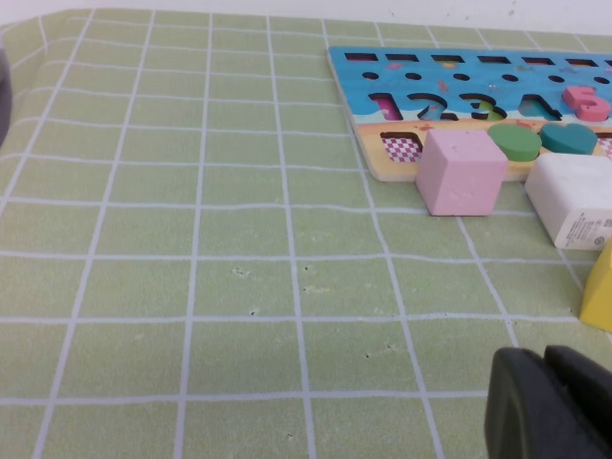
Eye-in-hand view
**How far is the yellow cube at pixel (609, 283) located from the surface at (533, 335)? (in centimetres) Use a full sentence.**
The estimated distance from the surface at (533, 335) to the yellow cube at pixel (609, 283) is 4.4 cm.

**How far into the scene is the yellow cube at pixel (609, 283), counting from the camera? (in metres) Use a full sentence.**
Measured from the camera, the yellow cube at pixel (609, 283) is 0.296 m away.

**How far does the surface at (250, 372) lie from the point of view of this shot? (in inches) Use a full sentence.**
The surface at (250, 372) lies at roughly 10.4 in from the camera.

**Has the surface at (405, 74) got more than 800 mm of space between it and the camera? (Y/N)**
N

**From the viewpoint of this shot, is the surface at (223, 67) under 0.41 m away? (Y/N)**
N

